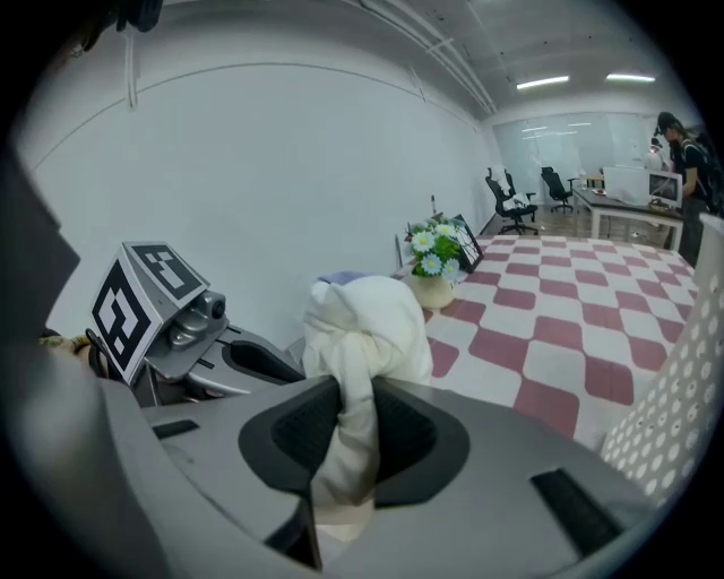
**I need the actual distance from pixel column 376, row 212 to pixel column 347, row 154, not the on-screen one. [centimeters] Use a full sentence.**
The distance of pixel column 376, row 212 from pixel column 347, row 154 is about 40.2 centimeters.

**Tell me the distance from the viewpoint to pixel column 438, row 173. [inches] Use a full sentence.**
Pixel column 438, row 173 lies at roughly 57.7 inches from the camera.

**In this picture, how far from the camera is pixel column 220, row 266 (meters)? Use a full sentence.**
From the viewpoint of this photo, pixel column 220, row 266 is 0.599 meters away.

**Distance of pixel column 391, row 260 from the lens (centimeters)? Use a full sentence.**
Pixel column 391, row 260 is at a depth of 120.6 centimeters.

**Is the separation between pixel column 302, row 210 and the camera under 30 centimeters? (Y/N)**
N

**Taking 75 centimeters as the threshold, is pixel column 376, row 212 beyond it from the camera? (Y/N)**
Y

